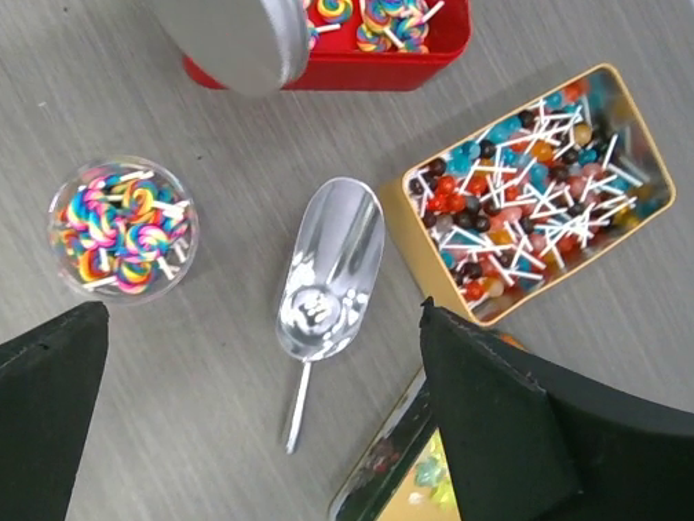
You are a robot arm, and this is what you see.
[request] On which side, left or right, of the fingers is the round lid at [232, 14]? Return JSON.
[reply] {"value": "left"}
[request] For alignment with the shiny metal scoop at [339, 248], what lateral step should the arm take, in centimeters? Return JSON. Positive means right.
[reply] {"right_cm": 4.3}
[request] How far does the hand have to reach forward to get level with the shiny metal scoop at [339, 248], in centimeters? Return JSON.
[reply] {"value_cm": 13.2}
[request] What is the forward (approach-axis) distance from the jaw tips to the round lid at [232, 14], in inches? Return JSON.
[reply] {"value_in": 3.4}
